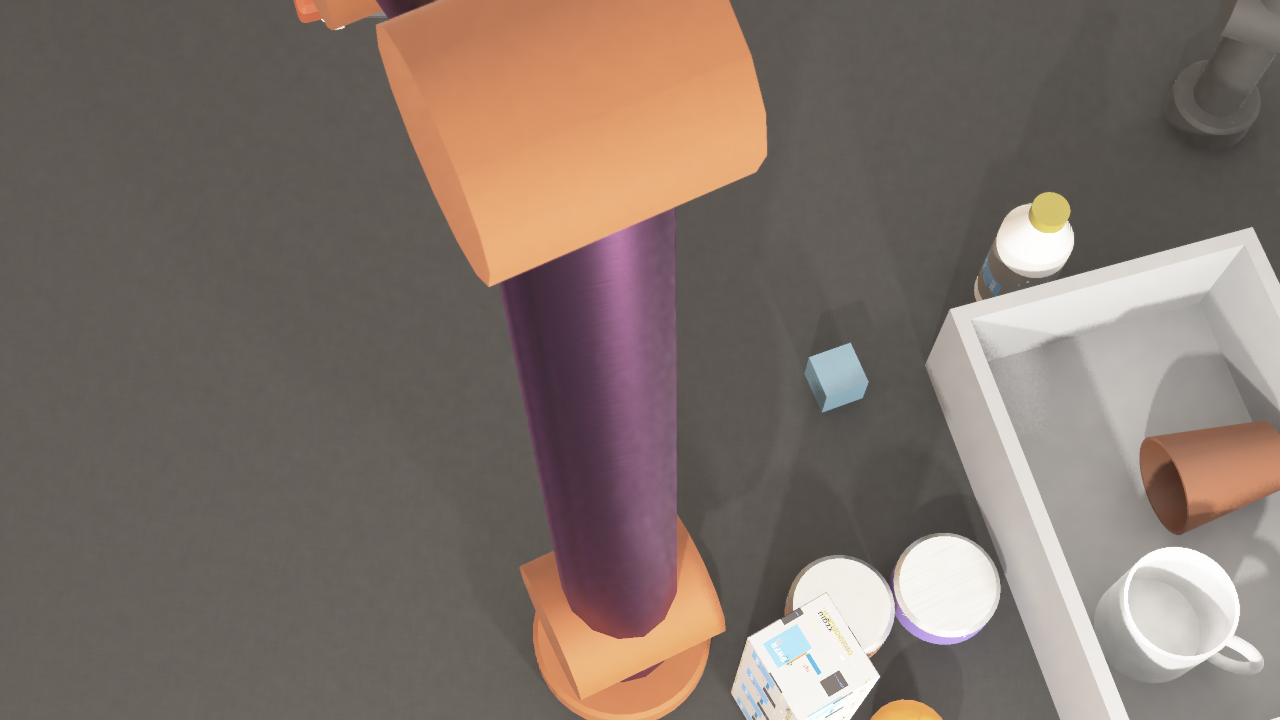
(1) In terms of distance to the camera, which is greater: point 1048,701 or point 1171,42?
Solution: point 1171,42
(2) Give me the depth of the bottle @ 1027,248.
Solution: approx. 1.35 m
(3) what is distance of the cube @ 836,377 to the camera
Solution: approx. 1.41 m
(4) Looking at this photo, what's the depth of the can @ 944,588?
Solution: approx. 1.34 m
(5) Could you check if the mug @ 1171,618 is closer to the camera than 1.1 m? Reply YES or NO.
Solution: NO
